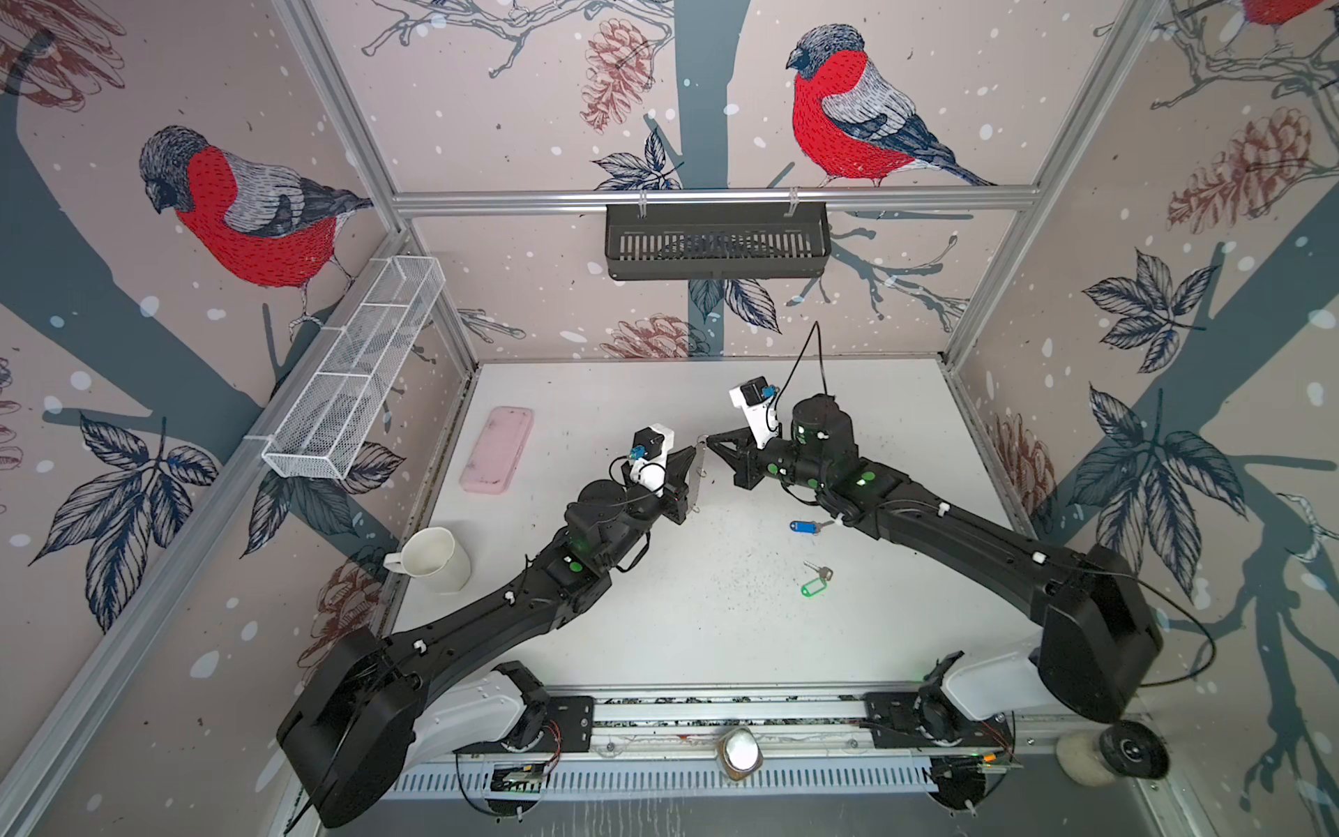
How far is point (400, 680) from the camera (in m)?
0.425
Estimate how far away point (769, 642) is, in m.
0.831
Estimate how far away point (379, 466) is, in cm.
94.8
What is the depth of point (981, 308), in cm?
114.8
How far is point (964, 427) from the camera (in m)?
1.114
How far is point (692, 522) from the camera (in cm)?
96.9
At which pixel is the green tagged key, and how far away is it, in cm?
(814, 586), 88.3 cm
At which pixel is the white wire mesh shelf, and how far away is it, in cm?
(378, 327), 87.9 cm
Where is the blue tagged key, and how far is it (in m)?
(811, 528), 0.952 m
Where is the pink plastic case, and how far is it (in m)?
(491, 467), 1.030 m
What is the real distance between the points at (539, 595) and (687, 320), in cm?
79.9
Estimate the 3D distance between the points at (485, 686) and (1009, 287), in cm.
118.4
